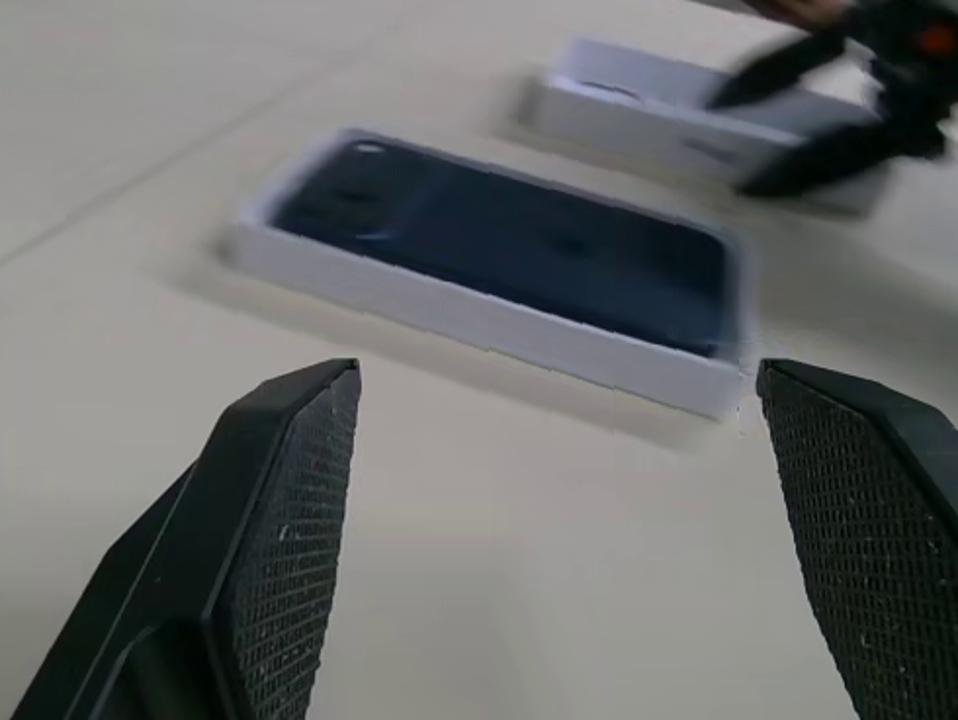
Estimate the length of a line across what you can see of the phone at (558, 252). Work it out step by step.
Actual size: about 15.2 cm
Endpoints: (307, 179), (736, 304)
Apparent size = sqrt((736 - 307)^2 + (304 - 179)^2) = 447 px
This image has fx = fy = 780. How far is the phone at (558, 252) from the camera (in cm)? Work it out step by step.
Distance from the camera = focal length * actual size / apparent size = 780 * 15.2 / 447 = 26.5 cm
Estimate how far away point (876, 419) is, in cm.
7.6
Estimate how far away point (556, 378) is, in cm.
24.1
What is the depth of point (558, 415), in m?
0.229
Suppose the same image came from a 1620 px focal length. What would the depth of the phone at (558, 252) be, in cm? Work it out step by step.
Distance from the camera = focal length * actual size / apparent size = 1620 * 15.2 / 447 = 55.1 cm
